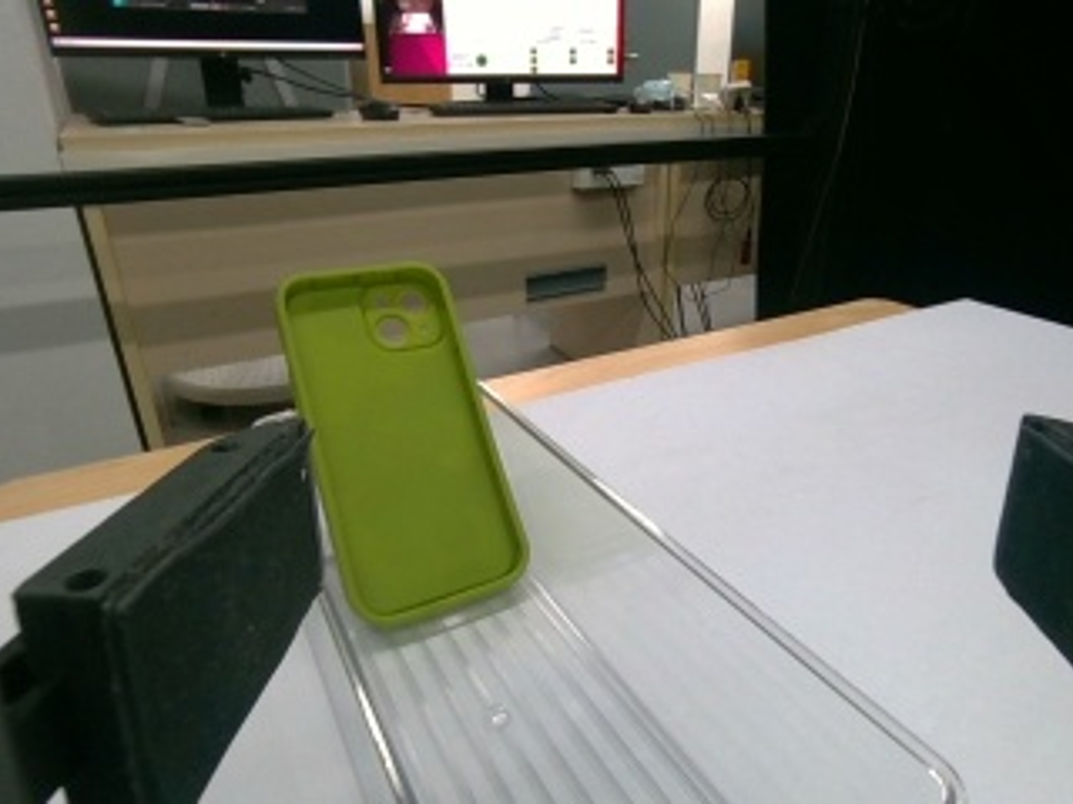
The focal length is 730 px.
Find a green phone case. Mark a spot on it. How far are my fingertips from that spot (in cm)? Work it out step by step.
Where the fingertips would meet: at (640, 448), depth ≈ 11.4 cm
Green phone case: at (400, 443), depth ≈ 31.3 cm
Forward = object depth − fingertip depth = 31.3 − 11.4 = 19.9 cm
Right of the fingertips ≈ -8.6 cm
Down from the fingertips ≈ 1.1 cm
Straight-line distance = √(forward² + right² + down²) = √(19.9² + (-8.6)² + 1.1²) = 21.7 cm
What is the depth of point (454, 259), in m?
1.552
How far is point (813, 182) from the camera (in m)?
1.521
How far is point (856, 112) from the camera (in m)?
1.451
